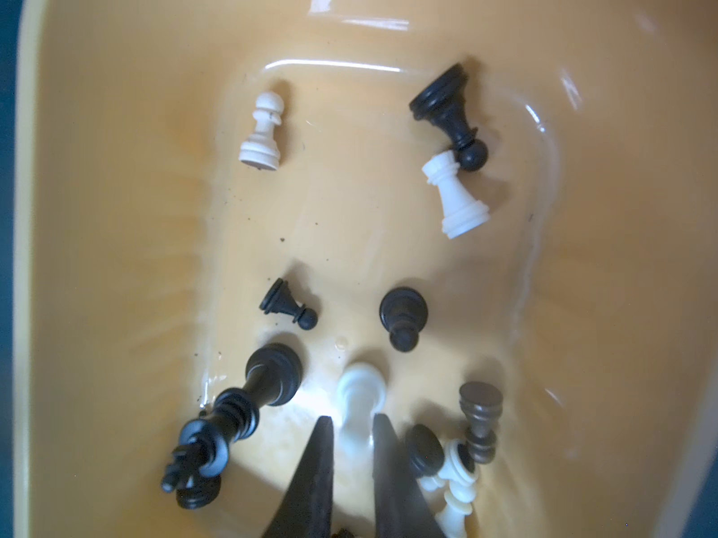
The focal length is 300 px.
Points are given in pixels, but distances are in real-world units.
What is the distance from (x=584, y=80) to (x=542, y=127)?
2.0 centimetres

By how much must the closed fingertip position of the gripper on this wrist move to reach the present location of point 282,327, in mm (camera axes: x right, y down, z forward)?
(-30, -24, 42)

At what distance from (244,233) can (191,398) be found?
82 millimetres

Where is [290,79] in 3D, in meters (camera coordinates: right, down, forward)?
(-0.028, -0.072, 0.121)

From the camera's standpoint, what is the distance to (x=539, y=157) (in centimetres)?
11.8

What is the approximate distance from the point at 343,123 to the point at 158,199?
0.077m

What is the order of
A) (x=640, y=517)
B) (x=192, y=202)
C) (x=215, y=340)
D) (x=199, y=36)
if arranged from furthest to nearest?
(x=215, y=340) → (x=192, y=202) → (x=199, y=36) → (x=640, y=517)

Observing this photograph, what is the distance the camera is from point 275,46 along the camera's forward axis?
0.374 ft

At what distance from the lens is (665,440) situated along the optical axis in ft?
0.221

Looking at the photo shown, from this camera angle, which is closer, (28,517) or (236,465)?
(28,517)

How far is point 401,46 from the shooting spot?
116 millimetres

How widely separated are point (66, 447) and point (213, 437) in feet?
0.173

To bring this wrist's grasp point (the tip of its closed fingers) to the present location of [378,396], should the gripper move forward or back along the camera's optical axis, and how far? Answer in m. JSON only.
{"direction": "forward", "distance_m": 0.034}

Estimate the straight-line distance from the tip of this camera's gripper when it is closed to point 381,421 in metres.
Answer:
0.015

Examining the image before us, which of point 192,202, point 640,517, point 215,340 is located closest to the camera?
point 640,517

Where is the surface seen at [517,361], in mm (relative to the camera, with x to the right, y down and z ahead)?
(64, 35, 127)

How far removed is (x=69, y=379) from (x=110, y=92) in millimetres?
83

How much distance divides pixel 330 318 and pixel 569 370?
0.285 feet

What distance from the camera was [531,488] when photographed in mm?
107

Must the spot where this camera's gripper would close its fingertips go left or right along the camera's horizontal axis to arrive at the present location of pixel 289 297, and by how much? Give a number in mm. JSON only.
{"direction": "left", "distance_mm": 25}

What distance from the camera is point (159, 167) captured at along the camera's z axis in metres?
0.103

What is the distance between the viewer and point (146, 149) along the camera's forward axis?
9.7 centimetres

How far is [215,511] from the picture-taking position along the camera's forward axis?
5.95 inches

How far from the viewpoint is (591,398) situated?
0.090 meters

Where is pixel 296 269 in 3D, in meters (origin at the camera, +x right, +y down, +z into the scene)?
(-0.028, 0.000, 0.133)

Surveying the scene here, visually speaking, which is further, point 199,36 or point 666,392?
point 199,36

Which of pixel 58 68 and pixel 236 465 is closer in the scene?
pixel 58 68
